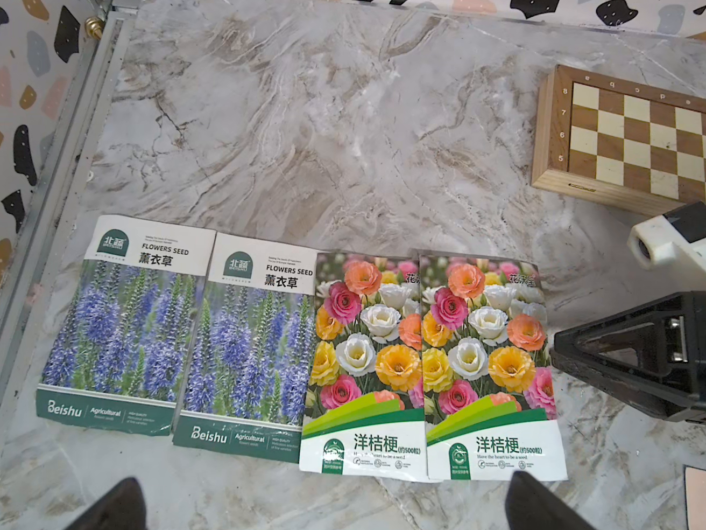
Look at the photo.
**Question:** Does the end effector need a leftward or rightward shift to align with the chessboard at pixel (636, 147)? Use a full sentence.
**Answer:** Measured against the claw, the chessboard at pixel (636, 147) lies right.

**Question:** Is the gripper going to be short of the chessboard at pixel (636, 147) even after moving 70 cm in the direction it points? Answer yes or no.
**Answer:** no

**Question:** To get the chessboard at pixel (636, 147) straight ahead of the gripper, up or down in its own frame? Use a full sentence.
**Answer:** To aim directly at the chessboard at pixel (636, 147), the end effector must shift, in its own frame, up.

